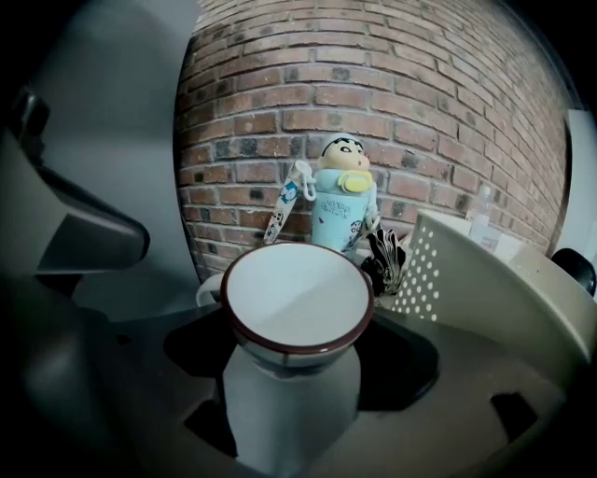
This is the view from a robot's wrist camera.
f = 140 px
> How far is the spot at pixel (333,291) from me, looking through this camera, in mm?
96 mm
> How far back from the lens is the patterned strap at (283,207), in mm?
207 mm
> What's the camera's distance to the spot at pixel (211,222), in mm?
392 mm
> How far does the spot at pixel (371,170) lie from the point of view of this shot, in mm?
269 mm
> Depth of the spot at pixel (307,169) from the viewer, in mm?
174 mm
